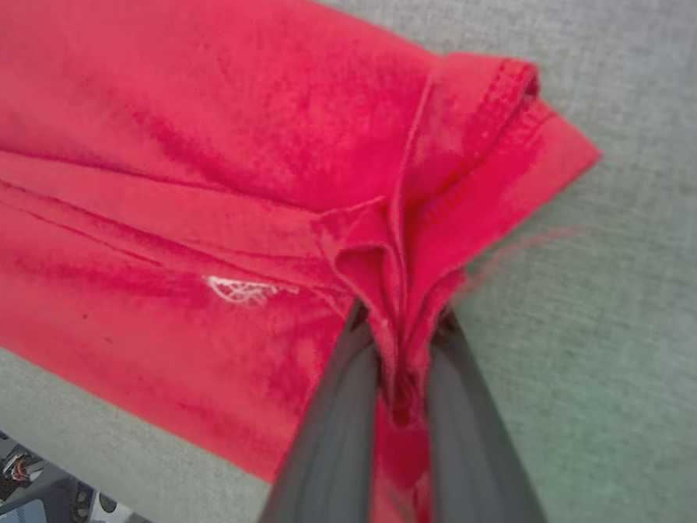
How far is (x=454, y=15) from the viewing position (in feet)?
0.296

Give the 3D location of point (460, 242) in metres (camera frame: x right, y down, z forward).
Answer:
(0.025, -0.004, 0.082)

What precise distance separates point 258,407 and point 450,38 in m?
0.110

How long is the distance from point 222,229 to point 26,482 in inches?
19.73

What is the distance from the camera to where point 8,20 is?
0.434ft

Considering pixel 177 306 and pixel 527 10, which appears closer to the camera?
pixel 527 10

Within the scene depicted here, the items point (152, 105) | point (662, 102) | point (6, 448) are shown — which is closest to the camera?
point (662, 102)

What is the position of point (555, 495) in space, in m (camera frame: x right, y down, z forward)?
(0.053, 0.060, 0.091)

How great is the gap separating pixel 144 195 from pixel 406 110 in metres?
0.079

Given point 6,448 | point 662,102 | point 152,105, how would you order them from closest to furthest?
point 662,102, point 152,105, point 6,448

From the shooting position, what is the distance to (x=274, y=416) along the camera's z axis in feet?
0.360

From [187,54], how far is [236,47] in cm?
1.6

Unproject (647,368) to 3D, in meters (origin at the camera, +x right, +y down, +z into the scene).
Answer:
(0.070, 0.026, 0.081)

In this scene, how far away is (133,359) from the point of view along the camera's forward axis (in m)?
0.126

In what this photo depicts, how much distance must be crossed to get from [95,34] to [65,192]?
49 millimetres

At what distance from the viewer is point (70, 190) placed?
126 millimetres

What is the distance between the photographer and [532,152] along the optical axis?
3.15 inches

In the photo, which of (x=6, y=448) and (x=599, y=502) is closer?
(x=599, y=502)

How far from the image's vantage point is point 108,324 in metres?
0.125

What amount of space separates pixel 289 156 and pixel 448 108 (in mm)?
43

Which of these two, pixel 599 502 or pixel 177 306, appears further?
pixel 177 306

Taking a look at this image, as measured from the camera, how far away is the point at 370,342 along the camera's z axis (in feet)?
0.249

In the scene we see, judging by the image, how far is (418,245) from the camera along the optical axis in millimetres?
87
